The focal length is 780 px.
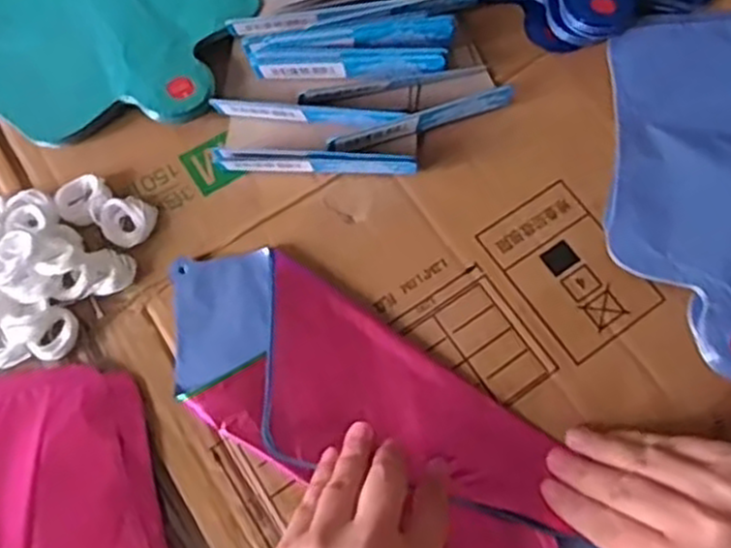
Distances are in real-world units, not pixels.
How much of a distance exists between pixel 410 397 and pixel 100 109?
0.25 m

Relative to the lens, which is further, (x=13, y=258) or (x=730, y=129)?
(x=730, y=129)

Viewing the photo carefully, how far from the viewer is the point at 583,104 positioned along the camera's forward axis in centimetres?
47.5

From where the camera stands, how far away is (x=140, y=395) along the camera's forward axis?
16.16 inches

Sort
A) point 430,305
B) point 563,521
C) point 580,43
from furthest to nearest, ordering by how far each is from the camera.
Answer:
1. point 580,43
2. point 430,305
3. point 563,521

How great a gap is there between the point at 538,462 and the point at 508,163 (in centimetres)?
17.4

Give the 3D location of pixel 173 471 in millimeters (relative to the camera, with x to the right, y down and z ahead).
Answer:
(-94, 97, 401)

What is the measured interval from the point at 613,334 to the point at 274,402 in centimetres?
18.6

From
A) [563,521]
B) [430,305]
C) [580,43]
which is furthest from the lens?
[580,43]

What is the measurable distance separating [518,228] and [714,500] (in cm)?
17.4

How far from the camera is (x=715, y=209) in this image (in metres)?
0.44

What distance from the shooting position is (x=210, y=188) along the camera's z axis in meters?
0.46

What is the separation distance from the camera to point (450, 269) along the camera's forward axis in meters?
0.44

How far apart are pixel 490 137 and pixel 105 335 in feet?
0.82

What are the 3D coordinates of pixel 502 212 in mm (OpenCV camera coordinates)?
(81, -37, 452)

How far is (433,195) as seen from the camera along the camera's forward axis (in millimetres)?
453

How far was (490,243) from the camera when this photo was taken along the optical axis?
1.456 ft

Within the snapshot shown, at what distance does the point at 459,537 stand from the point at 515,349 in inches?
3.92

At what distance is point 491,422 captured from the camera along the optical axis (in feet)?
1.34

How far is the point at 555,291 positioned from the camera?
0.43 metres

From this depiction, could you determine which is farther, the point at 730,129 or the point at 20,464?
the point at 730,129

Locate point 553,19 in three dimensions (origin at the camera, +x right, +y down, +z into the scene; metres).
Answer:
(0.123, -0.166, 0.488)

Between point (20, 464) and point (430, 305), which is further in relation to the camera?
point (430, 305)
